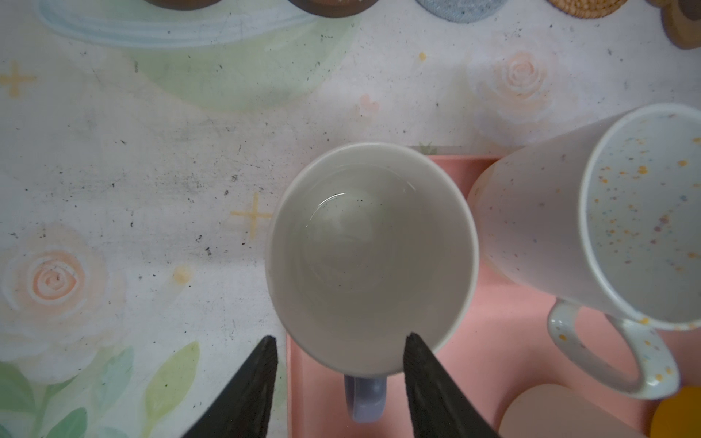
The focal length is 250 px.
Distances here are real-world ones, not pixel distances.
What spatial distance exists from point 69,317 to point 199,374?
9.5cm

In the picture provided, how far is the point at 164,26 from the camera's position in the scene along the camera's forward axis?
18.3 cm

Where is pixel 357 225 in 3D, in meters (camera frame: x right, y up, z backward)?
(0.011, -0.010, -0.181)

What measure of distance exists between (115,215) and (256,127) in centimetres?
11.4

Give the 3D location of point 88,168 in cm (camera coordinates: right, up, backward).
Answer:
(-17.8, 2.8, -17.3)

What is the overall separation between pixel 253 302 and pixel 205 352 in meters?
0.04

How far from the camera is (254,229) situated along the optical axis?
0.18m

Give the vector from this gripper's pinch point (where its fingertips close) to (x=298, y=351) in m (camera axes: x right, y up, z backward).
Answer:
(-0.030, -0.043, -0.082)

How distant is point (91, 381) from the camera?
0.547 feet

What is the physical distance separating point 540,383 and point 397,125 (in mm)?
218

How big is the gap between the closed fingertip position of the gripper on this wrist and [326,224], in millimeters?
96

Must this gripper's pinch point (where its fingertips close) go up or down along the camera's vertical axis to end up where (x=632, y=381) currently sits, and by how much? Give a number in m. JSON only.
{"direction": "down", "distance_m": 0.023}

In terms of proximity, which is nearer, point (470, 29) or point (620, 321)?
point (620, 321)

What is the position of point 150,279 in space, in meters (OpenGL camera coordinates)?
(-0.134, -0.045, -0.173)

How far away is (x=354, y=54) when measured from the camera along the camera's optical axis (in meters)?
0.20

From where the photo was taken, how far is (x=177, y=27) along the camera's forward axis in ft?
0.60

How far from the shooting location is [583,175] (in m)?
0.10

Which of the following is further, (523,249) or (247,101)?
(247,101)

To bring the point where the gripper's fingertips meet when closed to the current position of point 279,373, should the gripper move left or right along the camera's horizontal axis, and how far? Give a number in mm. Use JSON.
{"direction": "left", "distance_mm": 43}

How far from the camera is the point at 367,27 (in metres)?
0.20

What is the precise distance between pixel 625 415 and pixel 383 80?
31.7 cm

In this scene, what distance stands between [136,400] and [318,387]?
12.4 centimetres

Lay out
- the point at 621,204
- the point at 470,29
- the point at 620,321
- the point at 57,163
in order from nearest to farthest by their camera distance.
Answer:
the point at 620,321, the point at 621,204, the point at 57,163, the point at 470,29

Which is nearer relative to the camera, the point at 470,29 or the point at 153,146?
the point at 153,146

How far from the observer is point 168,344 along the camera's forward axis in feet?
0.56

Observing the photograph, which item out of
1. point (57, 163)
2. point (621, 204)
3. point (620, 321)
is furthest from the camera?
point (57, 163)

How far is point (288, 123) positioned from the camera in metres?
0.19
